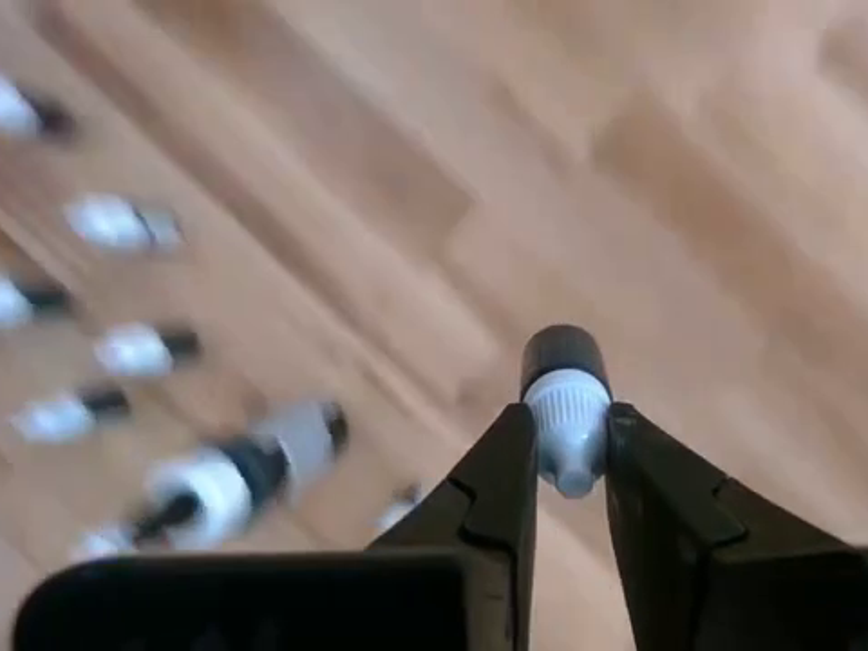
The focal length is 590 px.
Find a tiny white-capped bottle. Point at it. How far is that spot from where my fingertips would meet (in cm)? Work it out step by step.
Where the fingertips would meet: pixel (574, 427), depth ≈ 10.9 cm
Tiny white-capped bottle: pixel (123, 226), depth ≈ 25.1 cm
Forward = object depth - fingertip depth = 25.1 - 10.9 = 14.2 cm
Right of the fingertips ≈ -18.1 cm
Down from the fingertips ≈ -6.2 cm
Total distance = √(forward² + right² + down²) = √(14.2² + (-18.1)² + (-6.2)²) = 23.8 cm
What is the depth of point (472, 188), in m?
0.266
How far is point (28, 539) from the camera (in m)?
0.313
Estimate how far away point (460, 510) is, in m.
0.066
